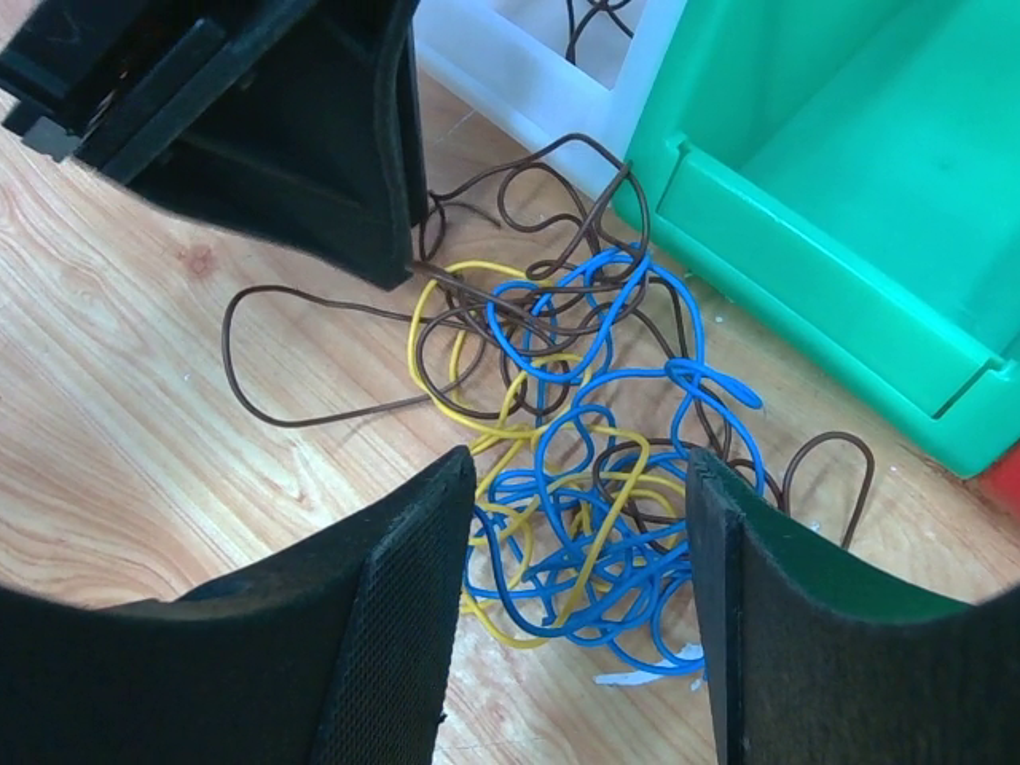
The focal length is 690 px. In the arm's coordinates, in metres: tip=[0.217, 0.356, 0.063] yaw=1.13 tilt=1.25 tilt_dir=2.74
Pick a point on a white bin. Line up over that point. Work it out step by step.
White bin: pixel (490, 43)
Where the gripper would land: (604, 504)
Gap right in the picture ≈ -0.031 m
Gap up in the picture ≈ 0.134 m
Picture right, in the arm's axes = (cos(yaw), sin(yaw)) = (cos(1.13), sin(1.13)) = (0.427, 0.904)
Picture up, in the arm's axes = (-sin(yaw), cos(yaw)) = (-0.904, 0.427)
Move = gap right · picture right + gap up · picture up = -0.031 · (0.427, 0.904) + 0.134 · (-0.904, 0.427) = (-0.134, 0.029) m
Target = tip + move = (0.217, 0.356) + (-0.134, 0.029) = (0.083, 0.385) m
Distance to move = √((-0.134)² + 0.029²) = 0.137 m
Lined up to begin with (within 0.02 m)? 0.137 ≥ 0.02, so no
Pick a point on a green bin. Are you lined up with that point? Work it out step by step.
Green bin: pixel (955, 176)
Where the gripper would land: (604, 504)
Gap right in the picture ≈ 0.112 m
Gap up in the picture ≈ 0.103 m
Picture right, in the arm's axes = (cos(yaw), sin(yaw)) = (cos(1.13), sin(1.13)) = (0.427, 0.904)
Picture up, in the arm's axes = (-sin(yaw), cos(yaw)) = (-0.904, 0.427)
Move = gap right · picture right + gap up · picture up = 0.112 · (0.427, 0.904) + 0.103 · (-0.904, 0.427) = (-0.045, 0.145) m
Target = tip + move = (0.217, 0.356) + (-0.045, 0.145) = (0.172, 0.501) m
Distance to move = √((-0.045)² + 0.145²) = 0.152 m
Lined up (within 0.02 m)? 0.152 ≥ 0.02, so no
